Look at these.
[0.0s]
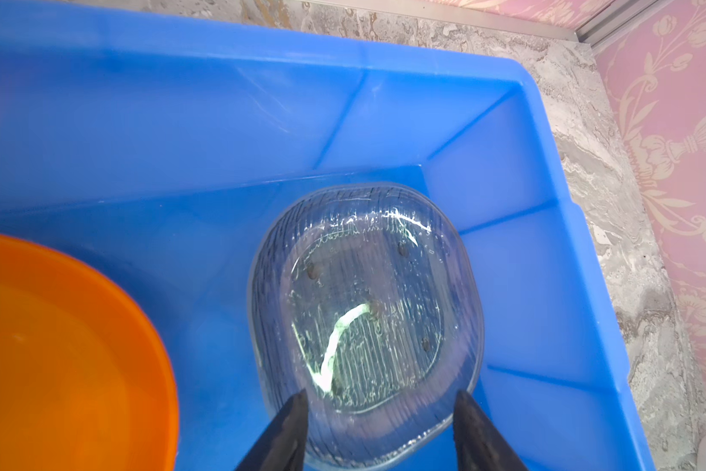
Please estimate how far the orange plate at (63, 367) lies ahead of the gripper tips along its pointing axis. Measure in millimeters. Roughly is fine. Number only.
18
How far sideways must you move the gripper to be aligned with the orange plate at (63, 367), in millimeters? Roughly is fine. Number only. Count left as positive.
120
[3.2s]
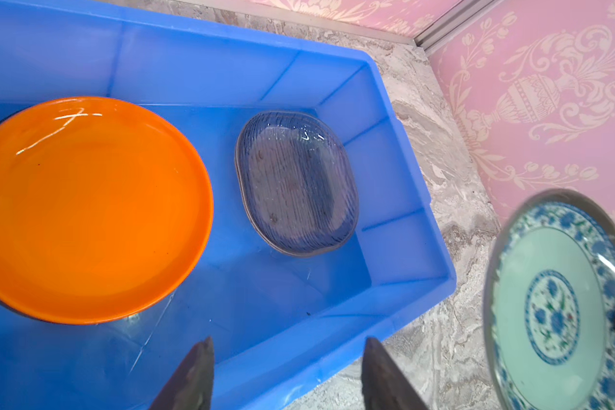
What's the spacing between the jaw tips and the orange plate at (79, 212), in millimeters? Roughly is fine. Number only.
189
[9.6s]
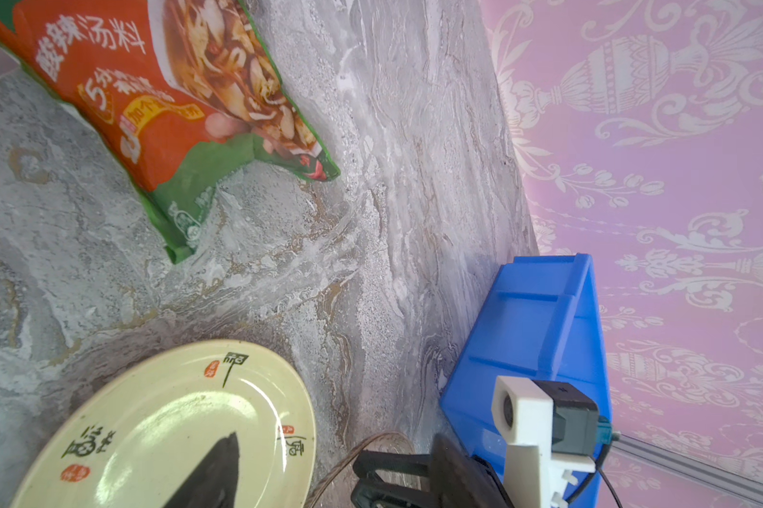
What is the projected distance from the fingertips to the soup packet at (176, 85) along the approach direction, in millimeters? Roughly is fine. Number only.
90
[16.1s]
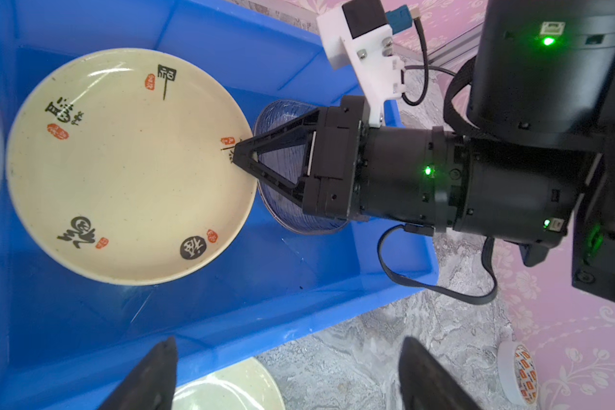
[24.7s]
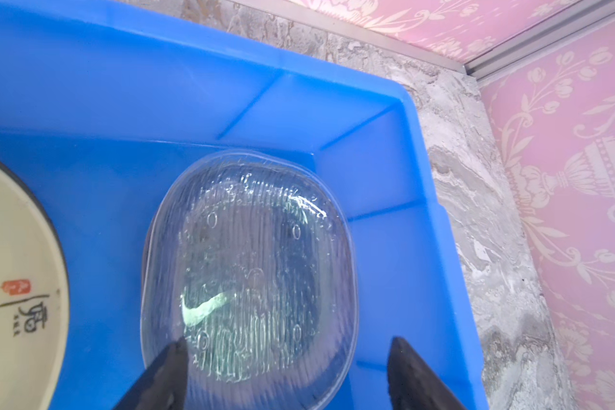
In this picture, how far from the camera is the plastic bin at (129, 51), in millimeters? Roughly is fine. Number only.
129
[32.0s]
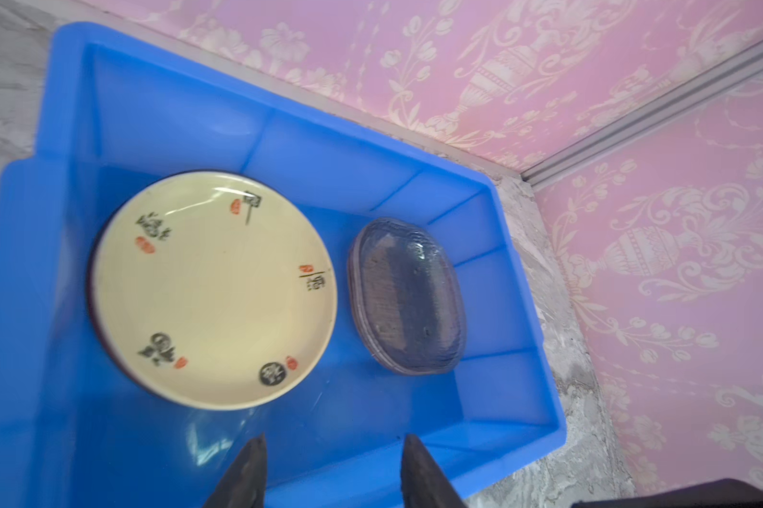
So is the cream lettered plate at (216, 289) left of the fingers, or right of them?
left
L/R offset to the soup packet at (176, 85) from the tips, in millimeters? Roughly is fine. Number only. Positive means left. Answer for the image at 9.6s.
63
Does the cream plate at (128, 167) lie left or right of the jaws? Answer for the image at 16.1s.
left
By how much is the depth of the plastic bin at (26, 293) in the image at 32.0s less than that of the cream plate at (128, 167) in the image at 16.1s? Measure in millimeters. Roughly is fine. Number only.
117
